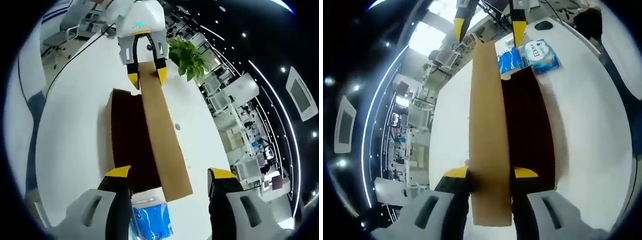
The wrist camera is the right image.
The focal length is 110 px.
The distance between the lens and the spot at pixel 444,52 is 232.0 centimetres.
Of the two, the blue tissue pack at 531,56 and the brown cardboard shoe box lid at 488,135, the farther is the blue tissue pack.
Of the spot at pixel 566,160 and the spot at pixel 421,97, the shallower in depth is the spot at pixel 566,160.
